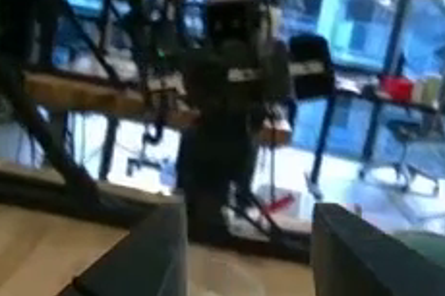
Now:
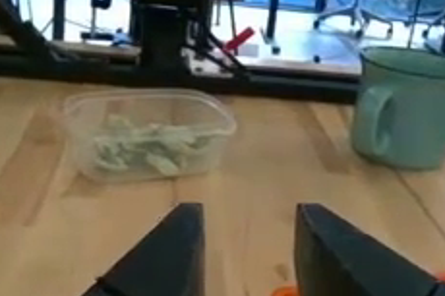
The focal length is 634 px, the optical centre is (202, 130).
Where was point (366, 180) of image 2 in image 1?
out of view
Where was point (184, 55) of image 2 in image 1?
[225, 213]
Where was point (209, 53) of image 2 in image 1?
[249, 214]
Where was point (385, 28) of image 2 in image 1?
[431, 185]
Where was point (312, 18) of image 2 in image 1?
[357, 167]
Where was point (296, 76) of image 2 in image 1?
hidden
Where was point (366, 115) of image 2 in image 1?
out of view
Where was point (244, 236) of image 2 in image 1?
out of view
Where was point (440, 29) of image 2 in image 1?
out of view
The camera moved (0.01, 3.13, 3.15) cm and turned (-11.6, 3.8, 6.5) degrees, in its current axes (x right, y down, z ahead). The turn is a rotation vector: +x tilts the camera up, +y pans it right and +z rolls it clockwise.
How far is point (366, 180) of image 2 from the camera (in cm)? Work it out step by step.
Same point in image 1: out of view, so can't triangulate
Depth ≈ 57.0 cm
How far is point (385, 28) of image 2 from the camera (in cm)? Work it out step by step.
Same point in image 1: (431, 185)
Lens distortion: small
Corrected for the turn = (431, 185) rotated by (11.6, -3.8, -6.5) degrees = (383, 33)
Disparity in y = 33 − 28 = 5 px, too small to triangulate
Depth ≈ 437.1 cm
